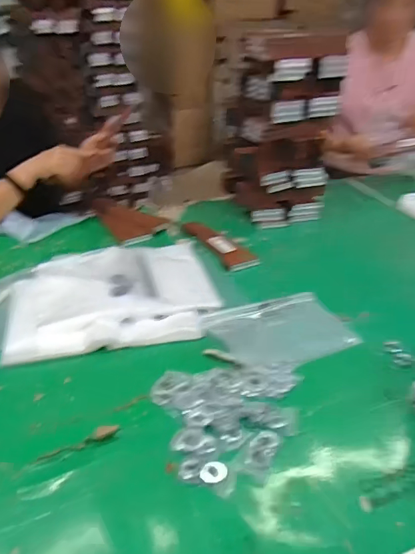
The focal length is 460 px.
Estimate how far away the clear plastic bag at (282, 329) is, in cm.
81.9
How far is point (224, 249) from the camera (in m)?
1.080
